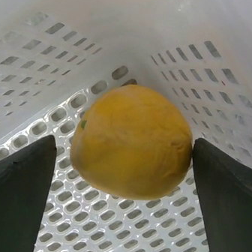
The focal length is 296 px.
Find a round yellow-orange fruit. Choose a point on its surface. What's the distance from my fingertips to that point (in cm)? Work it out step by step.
Where the fingertips would meet: pixel (122, 145), depth ≈ 14.9 cm
Round yellow-orange fruit: pixel (131, 139), depth ≈ 12.6 cm
Ahead = object depth - fingertip depth = 12.6 - 14.9 = -2.3 cm
Right of the fingertips ≈ 0.5 cm
Down from the fingertips ≈ -0.5 cm
Straight-line distance = √(ahead² + right² + down²) = √((-2.3)² + 0.5² + (-0.5)²) = 2.4 cm
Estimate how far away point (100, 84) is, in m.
0.180
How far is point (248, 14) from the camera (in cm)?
7.7
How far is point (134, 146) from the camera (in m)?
0.126
